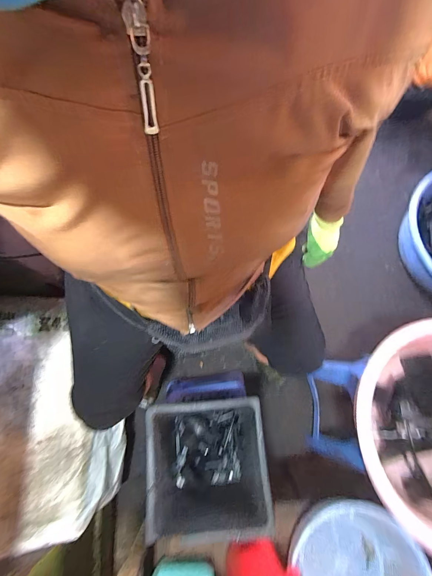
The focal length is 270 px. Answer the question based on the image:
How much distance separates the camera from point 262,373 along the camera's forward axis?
110.1cm

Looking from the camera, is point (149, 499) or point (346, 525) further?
point (346, 525)

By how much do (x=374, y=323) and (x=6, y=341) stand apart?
1326 millimetres

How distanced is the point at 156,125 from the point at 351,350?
4.111 feet

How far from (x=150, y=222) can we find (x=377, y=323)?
1.249m

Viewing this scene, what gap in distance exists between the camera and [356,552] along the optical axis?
0.585 meters

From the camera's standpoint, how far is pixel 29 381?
0.704 m

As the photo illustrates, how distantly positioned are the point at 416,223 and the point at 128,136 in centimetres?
123.3

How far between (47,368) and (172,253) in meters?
0.706

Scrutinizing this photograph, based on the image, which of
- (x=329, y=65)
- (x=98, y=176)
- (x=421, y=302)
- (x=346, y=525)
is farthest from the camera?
(x=421, y=302)

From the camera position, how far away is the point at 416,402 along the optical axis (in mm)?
606

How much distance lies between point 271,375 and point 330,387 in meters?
0.250

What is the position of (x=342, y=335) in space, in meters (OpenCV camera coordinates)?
(0.572, 0.214, 1.221)

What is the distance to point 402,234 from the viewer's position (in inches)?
44.97

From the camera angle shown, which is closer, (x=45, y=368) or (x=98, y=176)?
(x=98, y=176)

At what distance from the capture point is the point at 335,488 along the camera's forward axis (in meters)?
0.842

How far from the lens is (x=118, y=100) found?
0.133 m

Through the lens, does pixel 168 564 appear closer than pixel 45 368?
Yes

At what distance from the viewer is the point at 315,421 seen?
0.972 metres

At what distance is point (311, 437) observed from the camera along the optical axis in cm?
98.1

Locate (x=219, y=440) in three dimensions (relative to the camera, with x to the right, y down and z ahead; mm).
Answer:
(10, 407, 723)

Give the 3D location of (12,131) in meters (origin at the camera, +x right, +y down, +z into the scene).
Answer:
(-0.105, -0.080, 0.139)

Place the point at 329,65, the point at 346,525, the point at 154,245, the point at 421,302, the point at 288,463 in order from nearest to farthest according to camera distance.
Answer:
the point at 329,65, the point at 154,245, the point at 346,525, the point at 288,463, the point at 421,302
